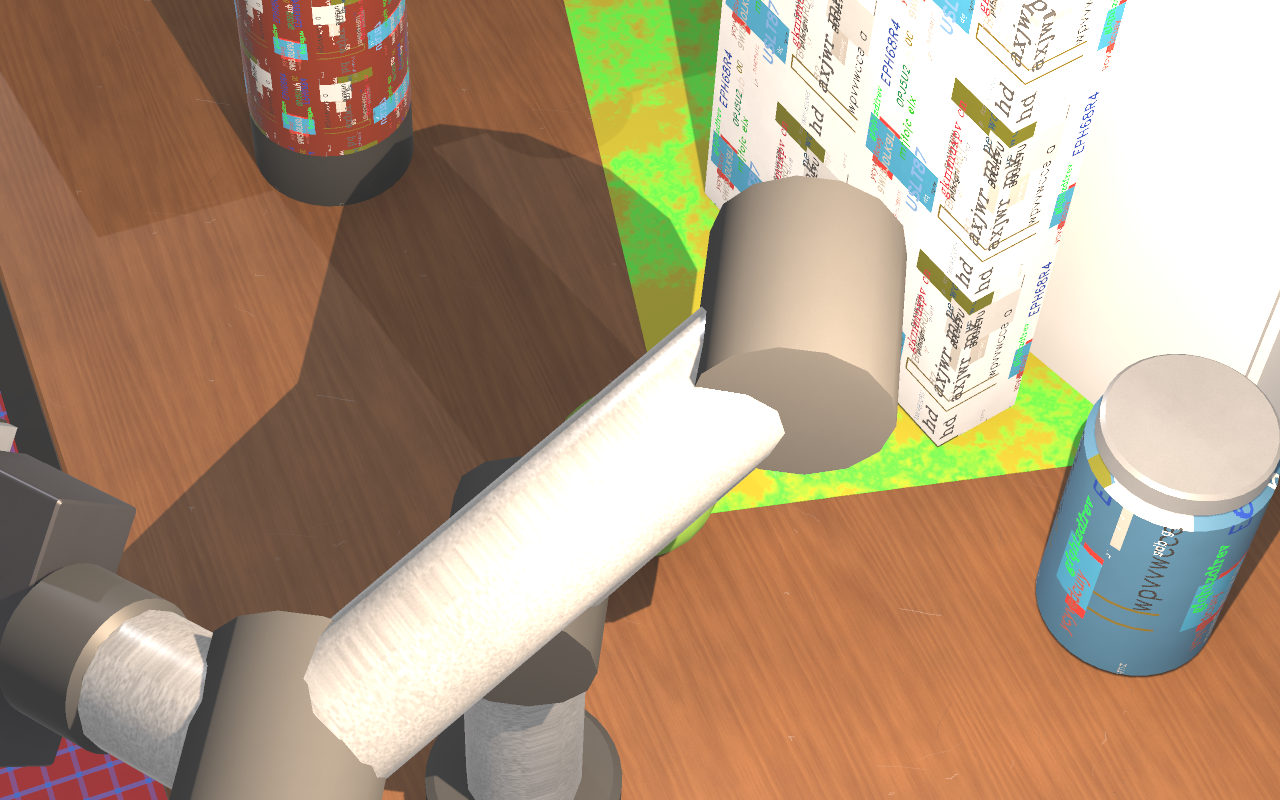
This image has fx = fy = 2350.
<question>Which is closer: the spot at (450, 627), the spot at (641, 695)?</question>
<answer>The spot at (450, 627) is nearer.</answer>
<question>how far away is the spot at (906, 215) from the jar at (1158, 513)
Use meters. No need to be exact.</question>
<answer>My estimate is 0.20 metres.</answer>
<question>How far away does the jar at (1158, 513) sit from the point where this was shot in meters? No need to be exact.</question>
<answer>Its depth is about 1.02 metres.</answer>
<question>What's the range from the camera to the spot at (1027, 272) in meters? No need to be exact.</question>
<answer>Roughly 1.12 metres.</answer>
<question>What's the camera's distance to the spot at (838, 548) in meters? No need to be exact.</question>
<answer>It's roughly 1.16 metres from the lens.</answer>
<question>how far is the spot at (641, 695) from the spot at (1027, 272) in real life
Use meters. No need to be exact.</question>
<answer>It comes to 0.27 metres.</answer>
